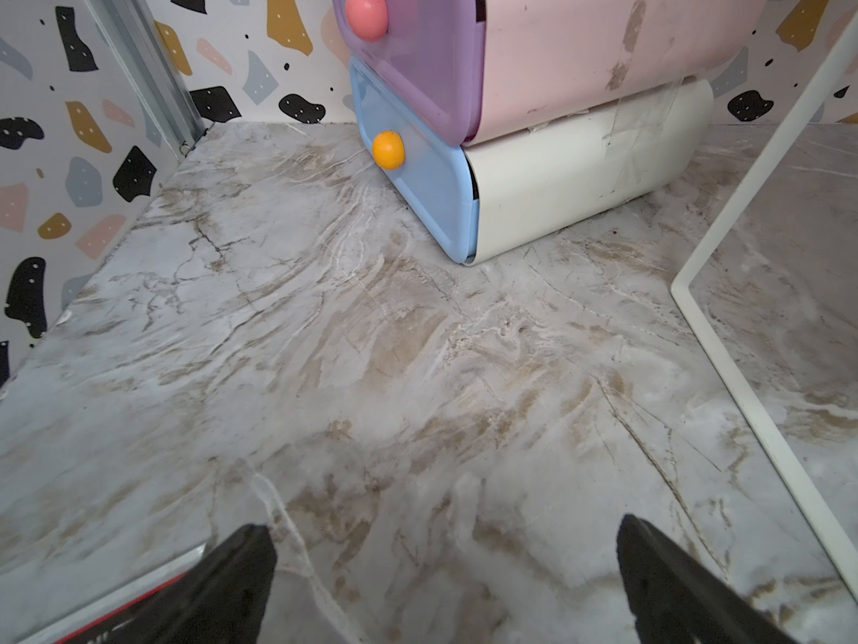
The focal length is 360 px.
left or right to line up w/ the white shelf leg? right
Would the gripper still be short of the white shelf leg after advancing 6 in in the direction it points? no
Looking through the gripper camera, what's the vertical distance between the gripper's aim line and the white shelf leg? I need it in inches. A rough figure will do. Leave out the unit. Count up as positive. 3
